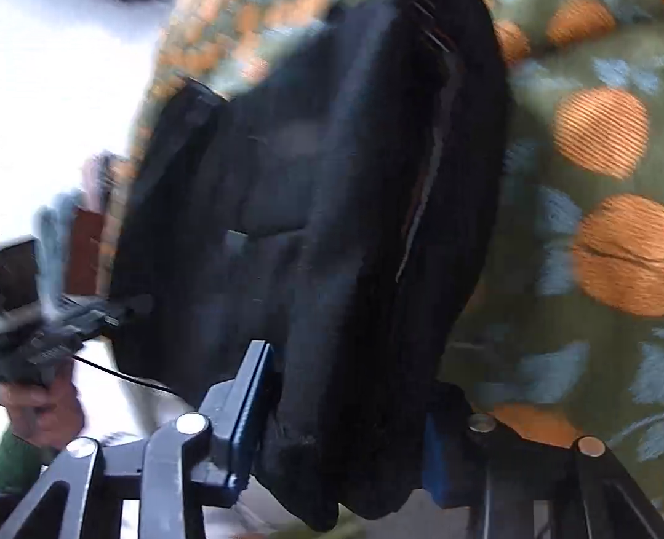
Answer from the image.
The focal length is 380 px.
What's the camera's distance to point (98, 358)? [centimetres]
56.5cm
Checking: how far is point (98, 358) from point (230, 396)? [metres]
0.625m
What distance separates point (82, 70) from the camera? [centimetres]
174.1cm
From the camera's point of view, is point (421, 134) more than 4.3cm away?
yes
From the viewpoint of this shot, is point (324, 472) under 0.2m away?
yes
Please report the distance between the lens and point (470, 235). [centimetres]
9.2cm
